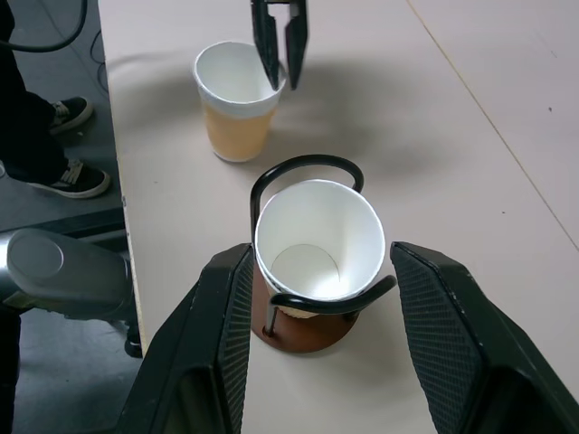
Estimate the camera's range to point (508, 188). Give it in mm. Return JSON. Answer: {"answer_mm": 367}
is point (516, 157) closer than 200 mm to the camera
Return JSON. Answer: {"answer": false}
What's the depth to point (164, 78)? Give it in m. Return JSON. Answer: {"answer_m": 0.388}
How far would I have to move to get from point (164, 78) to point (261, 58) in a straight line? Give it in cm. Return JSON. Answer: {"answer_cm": 16.1}
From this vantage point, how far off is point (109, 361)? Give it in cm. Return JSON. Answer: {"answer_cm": 95.8}
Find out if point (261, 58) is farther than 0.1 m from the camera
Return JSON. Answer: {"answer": true}
